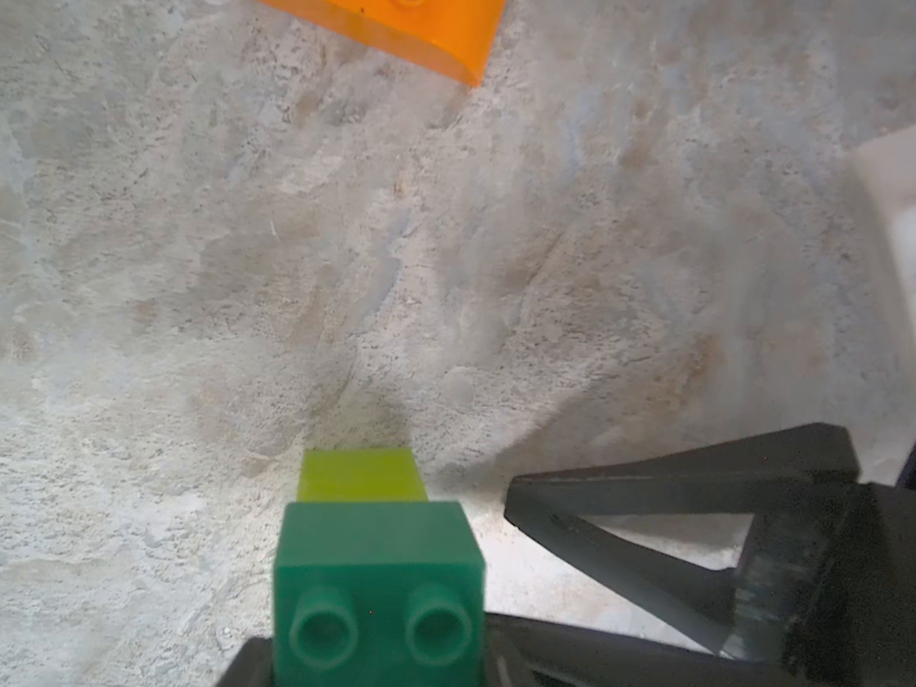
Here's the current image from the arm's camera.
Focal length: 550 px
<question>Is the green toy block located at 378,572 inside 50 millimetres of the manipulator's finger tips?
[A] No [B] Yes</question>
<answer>B</answer>
